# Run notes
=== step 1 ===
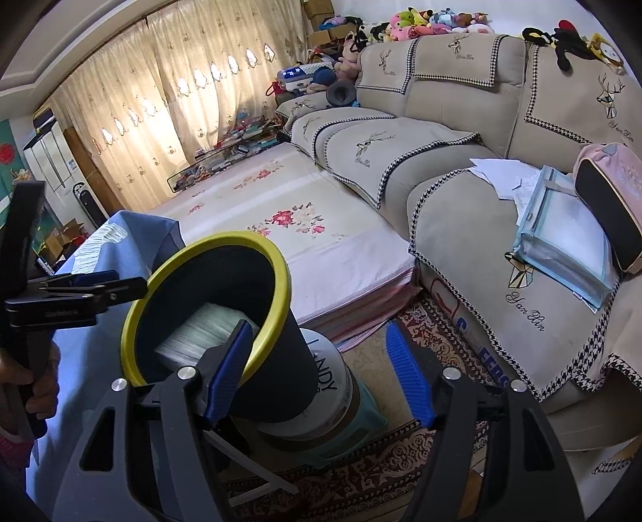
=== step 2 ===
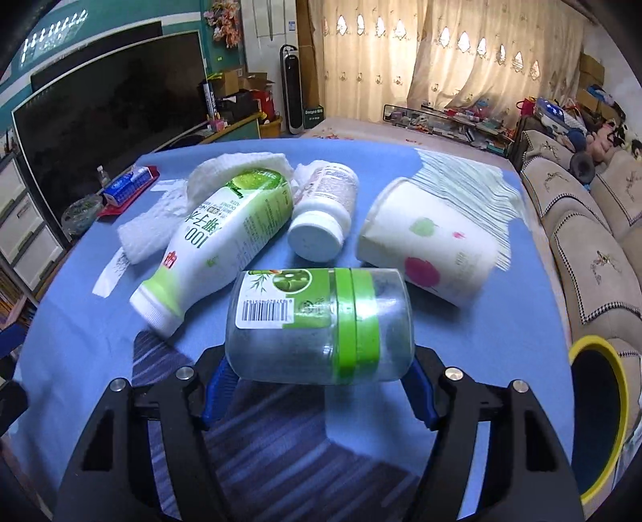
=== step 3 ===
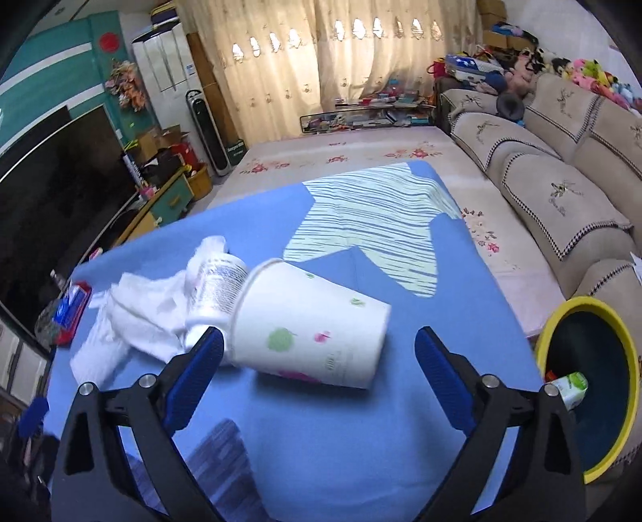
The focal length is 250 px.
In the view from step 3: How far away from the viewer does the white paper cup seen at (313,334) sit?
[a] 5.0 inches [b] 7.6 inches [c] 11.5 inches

[a] 5.0 inches

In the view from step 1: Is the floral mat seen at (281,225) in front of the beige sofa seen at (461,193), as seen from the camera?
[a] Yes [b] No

[b] No

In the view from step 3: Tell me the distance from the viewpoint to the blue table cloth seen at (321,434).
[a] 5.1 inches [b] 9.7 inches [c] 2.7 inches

[a] 5.1 inches

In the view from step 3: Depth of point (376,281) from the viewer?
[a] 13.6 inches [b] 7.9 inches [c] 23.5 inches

[b] 7.9 inches

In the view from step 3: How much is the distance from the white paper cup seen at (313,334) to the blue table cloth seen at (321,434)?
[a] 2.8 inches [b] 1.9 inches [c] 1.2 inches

[a] 2.8 inches

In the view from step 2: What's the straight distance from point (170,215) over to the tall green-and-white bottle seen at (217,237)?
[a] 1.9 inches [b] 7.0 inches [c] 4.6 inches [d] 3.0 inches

[c] 4.6 inches

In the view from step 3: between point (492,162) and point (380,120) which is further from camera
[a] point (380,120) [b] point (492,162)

[a] point (380,120)

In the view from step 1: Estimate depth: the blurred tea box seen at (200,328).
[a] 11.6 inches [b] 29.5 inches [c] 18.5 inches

[a] 11.6 inches

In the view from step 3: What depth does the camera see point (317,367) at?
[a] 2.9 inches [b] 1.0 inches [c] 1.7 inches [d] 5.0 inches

[d] 5.0 inches

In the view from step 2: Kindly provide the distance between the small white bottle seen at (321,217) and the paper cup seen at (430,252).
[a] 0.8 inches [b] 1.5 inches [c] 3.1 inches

[c] 3.1 inches

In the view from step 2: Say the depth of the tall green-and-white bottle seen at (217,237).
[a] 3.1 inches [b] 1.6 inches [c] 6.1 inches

[c] 6.1 inches

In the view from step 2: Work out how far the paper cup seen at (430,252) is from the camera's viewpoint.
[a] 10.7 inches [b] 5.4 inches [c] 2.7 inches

[b] 5.4 inches

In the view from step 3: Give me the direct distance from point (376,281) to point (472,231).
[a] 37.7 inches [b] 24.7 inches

[a] 37.7 inches

